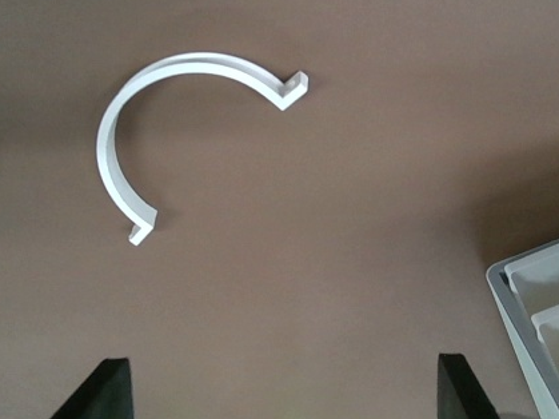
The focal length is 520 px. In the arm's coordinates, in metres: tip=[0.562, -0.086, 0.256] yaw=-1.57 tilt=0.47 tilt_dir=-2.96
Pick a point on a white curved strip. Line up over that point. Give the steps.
White curved strip: at (282, 94)
Spot straight below the gripper: (273, 78)
Gap right in the picture ~ 0.006 m
Gap up in the picture ~ -0.010 m
Picture right, in the arm's axes = (cos(yaw), sin(yaw)) = (cos(-1.57), sin(-1.57)) = (0.001, -1.000)
Picture up, in the arm's axes = (-sin(yaw), cos(yaw)) = (1.000, 0.001)
Move = gap right * picture right + gap up * picture up = 0.006 * (0.001, -1.000) + (-0.010) * (1.000, 0.001) = (-0.010, -0.006) m
New position = tip + move = (0.562, -0.086) + (-0.010, -0.006) = (0.552, -0.092) m
Length of the move = sqrt((-0.010)**2 + (-0.006)**2) = 0.012 m
Lined up to begin with (within 0.02 m)? 0.012 < 0.02, so yes
